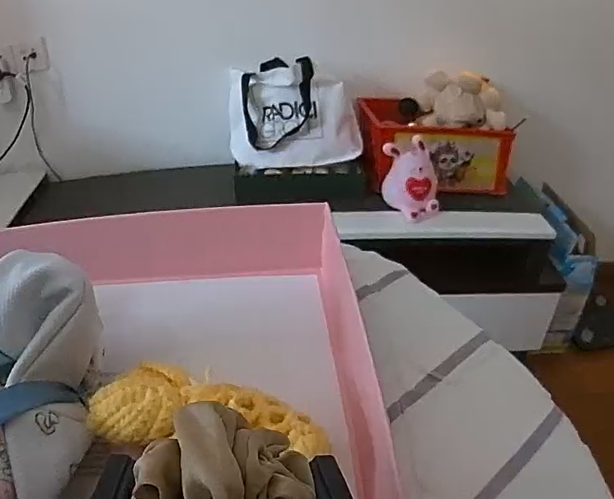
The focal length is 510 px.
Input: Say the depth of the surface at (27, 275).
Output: Seen from the camera, the surface at (27, 275) lies at a depth of 7.2 inches.
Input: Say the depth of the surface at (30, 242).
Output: Seen from the camera, the surface at (30, 242) lies at a depth of 11.5 inches.
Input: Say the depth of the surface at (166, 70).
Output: Seen from the camera, the surface at (166, 70) lies at a depth of 46.3 inches.
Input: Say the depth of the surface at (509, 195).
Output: Seen from the camera, the surface at (509, 195) lies at a depth of 48.9 inches.
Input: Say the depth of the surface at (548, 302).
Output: Seen from the camera, the surface at (548, 302) lies at a depth of 46.0 inches.
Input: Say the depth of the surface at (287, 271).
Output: Seen from the camera, the surface at (287, 271) lies at a depth of 12.6 inches.
